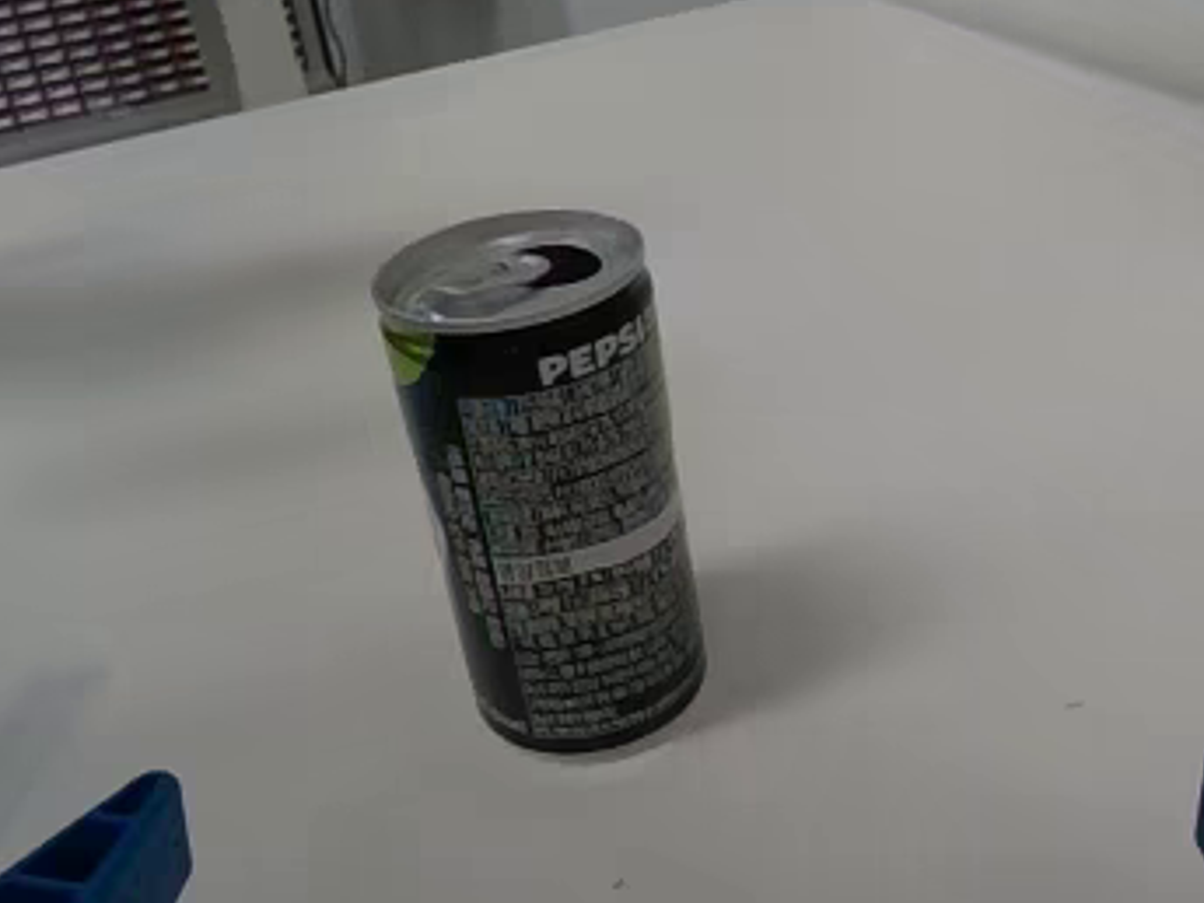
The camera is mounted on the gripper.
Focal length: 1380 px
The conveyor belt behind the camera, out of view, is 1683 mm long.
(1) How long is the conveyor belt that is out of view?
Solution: The conveyor belt is 1683 mm long.
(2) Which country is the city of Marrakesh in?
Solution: Marrakesh is in Morocco.
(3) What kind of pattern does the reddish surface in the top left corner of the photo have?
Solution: A grid-like pattern
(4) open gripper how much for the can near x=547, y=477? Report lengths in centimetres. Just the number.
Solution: 4.9
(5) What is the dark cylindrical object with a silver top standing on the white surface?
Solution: It is an opened Pepsi drink can.
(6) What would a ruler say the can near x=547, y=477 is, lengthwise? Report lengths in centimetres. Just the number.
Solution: 11.3
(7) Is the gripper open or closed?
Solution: Wide open
